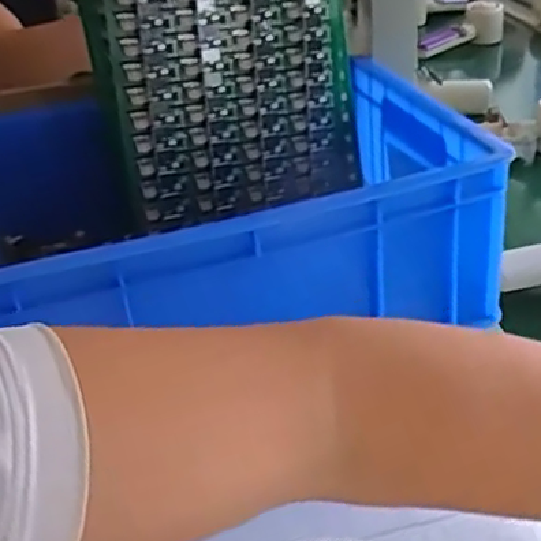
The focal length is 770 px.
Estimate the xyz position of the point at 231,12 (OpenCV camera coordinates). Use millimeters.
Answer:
(-26, -178, 530)

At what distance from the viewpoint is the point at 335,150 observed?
23.36 inches

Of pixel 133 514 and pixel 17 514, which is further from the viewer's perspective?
pixel 133 514

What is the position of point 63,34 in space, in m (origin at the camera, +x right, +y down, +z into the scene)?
(-0.266, -0.306, 1.011)

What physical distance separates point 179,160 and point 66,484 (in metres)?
0.354

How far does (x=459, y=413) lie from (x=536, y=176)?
656 mm

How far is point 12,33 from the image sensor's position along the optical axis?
3.322 ft

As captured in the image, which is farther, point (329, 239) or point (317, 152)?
point (317, 152)

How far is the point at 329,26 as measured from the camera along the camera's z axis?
575 mm

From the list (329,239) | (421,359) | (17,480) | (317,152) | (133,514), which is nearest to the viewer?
(17,480)

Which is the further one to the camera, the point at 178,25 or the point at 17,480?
the point at 178,25

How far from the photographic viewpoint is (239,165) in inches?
22.36

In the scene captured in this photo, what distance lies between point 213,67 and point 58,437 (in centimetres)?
37.1

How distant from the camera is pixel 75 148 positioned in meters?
0.627

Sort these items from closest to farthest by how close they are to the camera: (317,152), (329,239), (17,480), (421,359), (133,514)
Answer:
1. (17,480)
2. (133,514)
3. (421,359)
4. (329,239)
5. (317,152)

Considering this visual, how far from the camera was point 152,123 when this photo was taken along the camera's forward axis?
538 millimetres

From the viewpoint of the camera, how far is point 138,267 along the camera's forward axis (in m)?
0.408

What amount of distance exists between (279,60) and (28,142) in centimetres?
21.2

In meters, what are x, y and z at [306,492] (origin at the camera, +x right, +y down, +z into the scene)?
(0.013, 0.075, 0.266)

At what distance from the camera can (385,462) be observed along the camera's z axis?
0.260 metres

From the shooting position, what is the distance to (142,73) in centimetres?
52.4

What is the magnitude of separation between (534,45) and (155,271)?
1.087 metres

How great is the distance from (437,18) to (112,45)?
3.296ft
